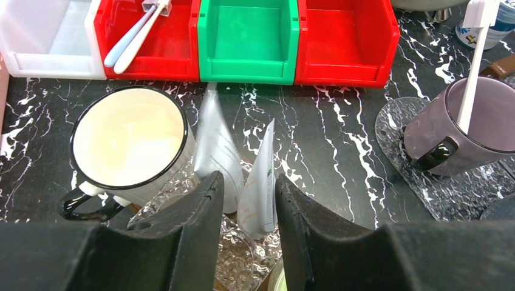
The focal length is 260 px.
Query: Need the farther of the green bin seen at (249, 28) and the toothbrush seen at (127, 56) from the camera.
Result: the green bin
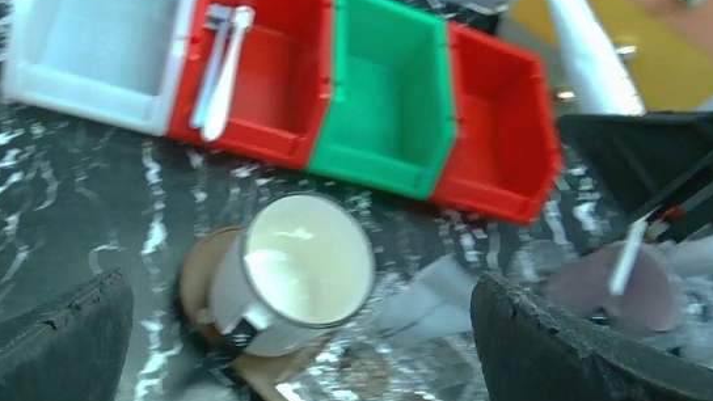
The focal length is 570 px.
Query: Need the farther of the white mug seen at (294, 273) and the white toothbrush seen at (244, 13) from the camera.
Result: the white toothbrush
